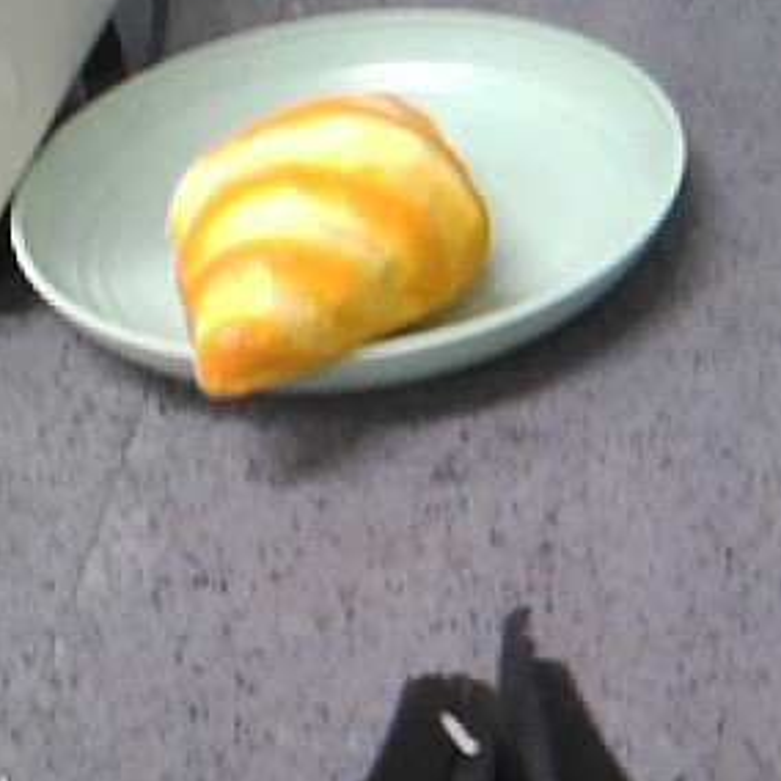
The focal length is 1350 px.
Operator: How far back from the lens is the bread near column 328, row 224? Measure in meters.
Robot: 0.315 m
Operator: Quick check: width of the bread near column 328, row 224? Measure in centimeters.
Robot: 7.7 cm
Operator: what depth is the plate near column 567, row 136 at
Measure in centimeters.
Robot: 43.0 cm
